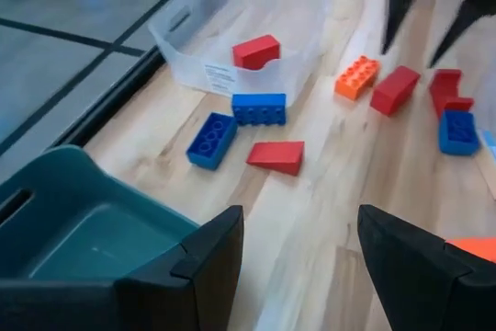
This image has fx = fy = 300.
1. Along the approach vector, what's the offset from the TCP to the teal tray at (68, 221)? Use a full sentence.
The teal tray lies ahead of the gripper tips, along the gripper axis, by 0.157 m.
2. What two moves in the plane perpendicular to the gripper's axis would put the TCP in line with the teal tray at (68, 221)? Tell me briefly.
Shift 0.212 m left and 0.092 m down.
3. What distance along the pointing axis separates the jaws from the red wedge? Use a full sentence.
Along the gripper's pointing direction, the red wedge lies ahead of the fingertips by 0.210 m.
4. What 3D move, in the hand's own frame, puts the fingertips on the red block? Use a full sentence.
In gripper coordinates, the offset from the fingertips to the red block is 0.033 m left, 0.066 m up and 0.325 m forward.
